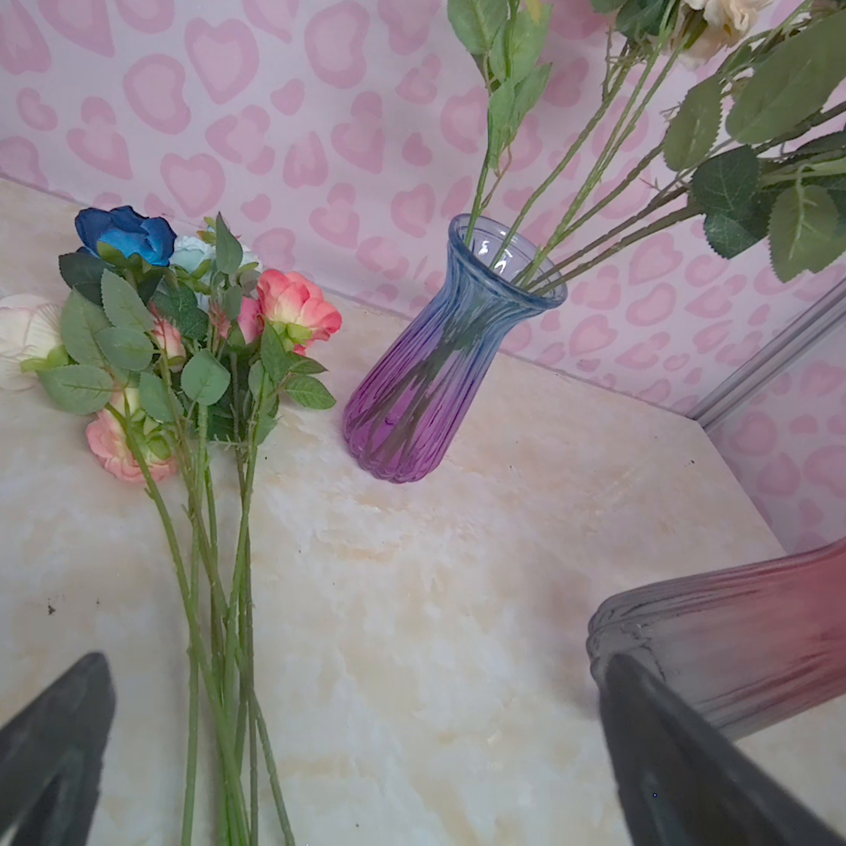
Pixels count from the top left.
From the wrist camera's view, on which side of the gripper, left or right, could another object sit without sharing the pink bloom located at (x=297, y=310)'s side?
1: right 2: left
1

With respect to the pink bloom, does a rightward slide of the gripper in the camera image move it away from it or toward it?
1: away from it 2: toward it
1

